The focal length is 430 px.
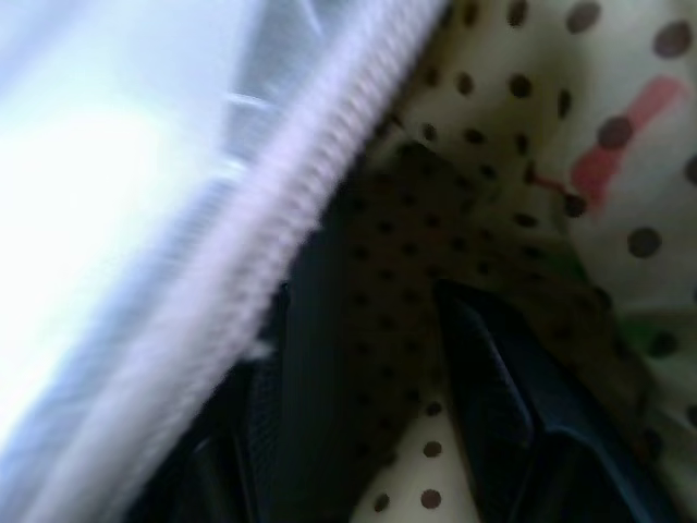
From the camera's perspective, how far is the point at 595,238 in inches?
2.56

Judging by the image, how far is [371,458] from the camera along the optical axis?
0.315 feet

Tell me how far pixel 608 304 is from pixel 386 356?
5.0 cm

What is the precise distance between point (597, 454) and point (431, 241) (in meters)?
0.056

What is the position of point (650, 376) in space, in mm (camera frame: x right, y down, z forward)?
(45, 17, 63)

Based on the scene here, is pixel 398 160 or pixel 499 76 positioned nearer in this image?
pixel 499 76

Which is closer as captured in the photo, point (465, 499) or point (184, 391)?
point (184, 391)

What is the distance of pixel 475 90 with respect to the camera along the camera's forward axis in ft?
0.240

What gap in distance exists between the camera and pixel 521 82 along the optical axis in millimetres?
68

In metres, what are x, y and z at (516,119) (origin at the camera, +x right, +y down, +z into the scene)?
(0.029, -0.024, 0.072)

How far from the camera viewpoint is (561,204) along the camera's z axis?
6.9cm

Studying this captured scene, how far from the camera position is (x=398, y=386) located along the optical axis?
3.95 inches

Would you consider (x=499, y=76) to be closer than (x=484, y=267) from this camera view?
Yes

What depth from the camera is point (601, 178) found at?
0.062m

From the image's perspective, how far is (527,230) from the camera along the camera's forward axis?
8.0cm

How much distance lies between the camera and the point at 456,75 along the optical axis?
0.073 metres

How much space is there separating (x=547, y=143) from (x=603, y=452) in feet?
0.151

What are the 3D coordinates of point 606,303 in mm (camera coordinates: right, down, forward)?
(42, 7, 68)
